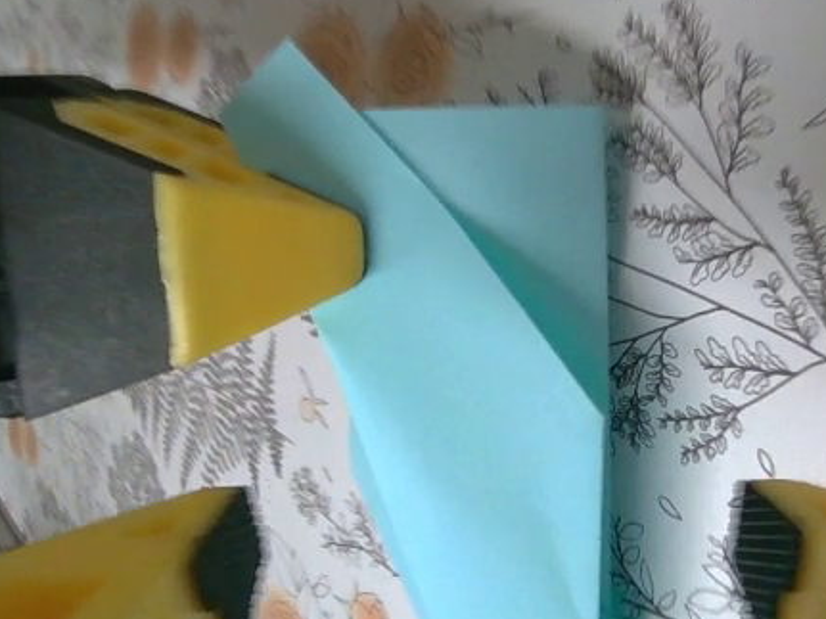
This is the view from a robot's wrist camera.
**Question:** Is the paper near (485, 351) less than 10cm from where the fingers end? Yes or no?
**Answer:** Yes

